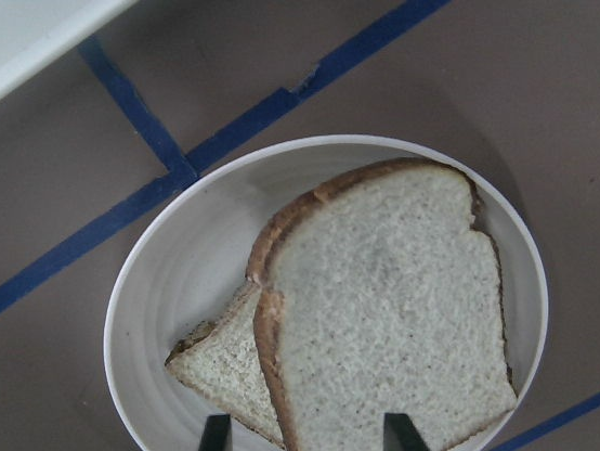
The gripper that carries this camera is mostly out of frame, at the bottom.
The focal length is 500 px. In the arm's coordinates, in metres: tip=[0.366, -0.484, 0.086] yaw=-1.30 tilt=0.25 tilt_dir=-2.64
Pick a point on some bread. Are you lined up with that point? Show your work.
Bread: pixel (379, 319)
Going straight down, the gripper lands at: (295, 380)
Gap right in the image: about 0.034 m
Gap up in the image: about 0.020 m
Image right, in the arm's axes = (cos(yaw), sin(yaw)) = (cos(-1.30), sin(-1.30)) = (0.267, -0.964)
Image up, in the arm's axes = (-sin(yaw), cos(yaw)) = (0.964, 0.267)
Move = gap right * image right + gap up * image up = 0.034 * (0.267, -0.964) + 0.020 * (0.964, 0.267) = (0.028, -0.027) m
New position = tip + move = (0.366, -0.484) + (0.028, -0.027) = (0.394, -0.511) m
Length of the move = sqrt(0.028^2 + (-0.027)^2) = 0.039 m
Lined up (within 0.02 m)? 0.039 >= 0.02, so no
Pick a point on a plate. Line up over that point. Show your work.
Plate: pixel (182, 271)
Going straight down, the gripper lands at: (295, 380)
Gap right in the image: about -0.045 m
Gap up in the image: about 0.029 m
Image right, in the arm's axes = (cos(yaw), sin(yaw)) = (cos(-1.30), sin(-1.30)) = (0.267, -0.964)
Image up, in the arm's axes = (-sin(yaw), cos(yaw)) = (0.964, 0.267)
Move = gap right * image right + gap up * image up = -0.045 * (0.267, -0.964) + 0.029 * (0.964, 0.267) = (0.016, 0.051) m
New position = tip + move = (0.366, -0.484) + (0.016, 0.051) = (0.382, -0.433) m
Length of the move = sqrt(0.016^2 + 0.051^2) = 0.053 m
Already lined up (within 0.02 m)? 0.053 >= 0.02, so no
